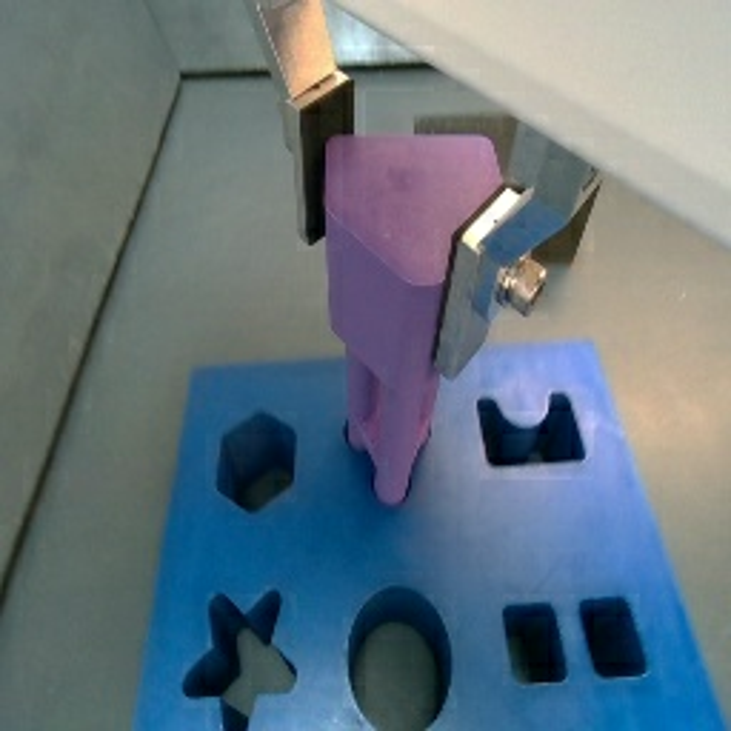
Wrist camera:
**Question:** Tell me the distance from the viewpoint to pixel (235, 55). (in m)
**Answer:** 0.492 meters

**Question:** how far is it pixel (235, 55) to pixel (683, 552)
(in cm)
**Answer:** 52.3 centimeters

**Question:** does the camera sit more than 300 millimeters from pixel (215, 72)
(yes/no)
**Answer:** Yes

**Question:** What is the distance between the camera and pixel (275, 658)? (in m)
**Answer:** 0.225 meters

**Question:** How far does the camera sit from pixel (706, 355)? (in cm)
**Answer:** 30.4 centimeters

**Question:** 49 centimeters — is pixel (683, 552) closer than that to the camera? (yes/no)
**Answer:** Yes

